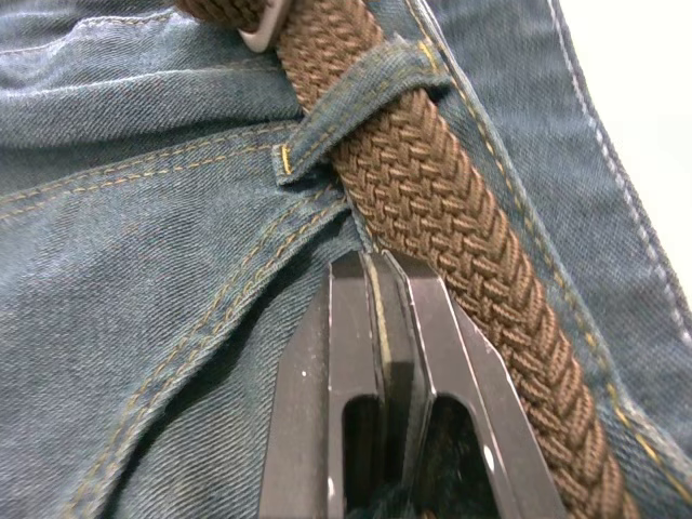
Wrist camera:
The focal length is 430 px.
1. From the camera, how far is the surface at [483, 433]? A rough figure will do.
Approx. 0.05 metres.
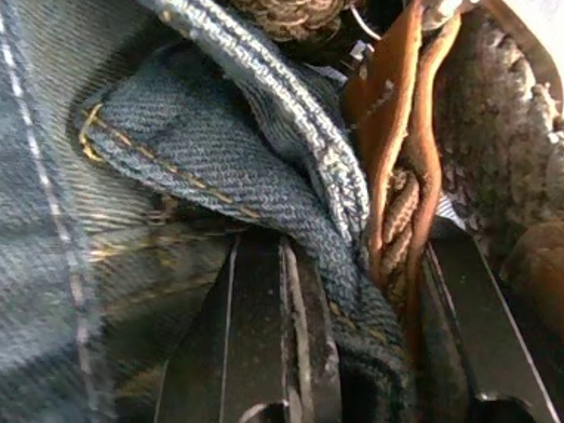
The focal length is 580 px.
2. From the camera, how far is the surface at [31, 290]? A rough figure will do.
Approx. 0.07 metres.
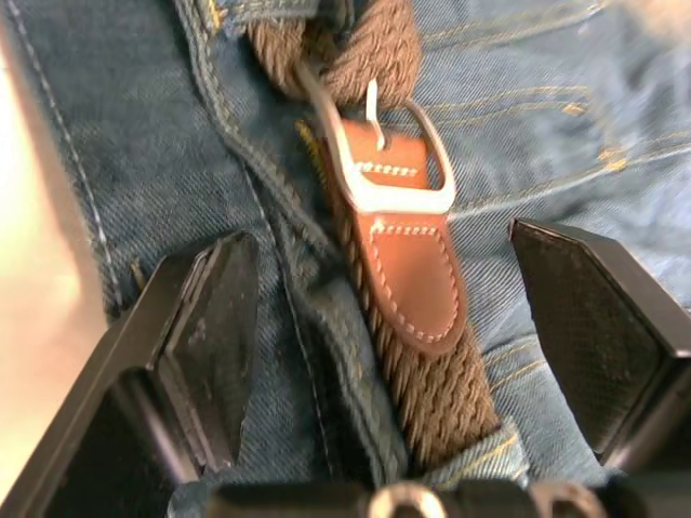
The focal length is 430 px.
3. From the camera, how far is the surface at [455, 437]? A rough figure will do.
Approx. 0.09 metres.
